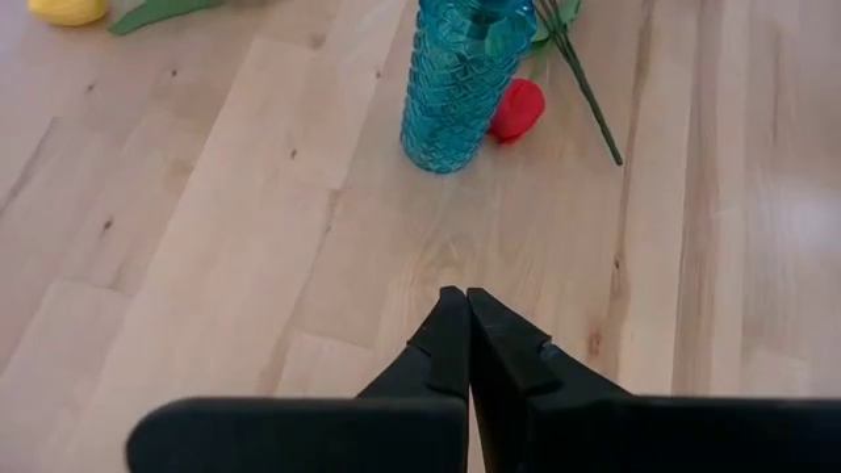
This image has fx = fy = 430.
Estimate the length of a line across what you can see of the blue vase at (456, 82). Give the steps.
Physical size: about 5.0 cm
Endpoints: (409, 76), (504, 90)
Size in pixels = sqrt((504 - 409)^2 + (90 - 76)^2) = 96 px
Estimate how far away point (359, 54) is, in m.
0.310
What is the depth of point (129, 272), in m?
0.251
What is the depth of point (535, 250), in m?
0.284
